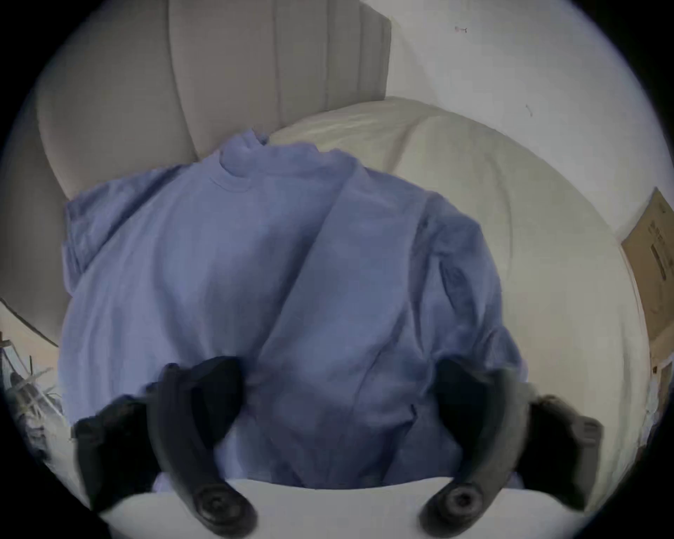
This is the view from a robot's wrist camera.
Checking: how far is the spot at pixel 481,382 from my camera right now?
approx. 58 mm

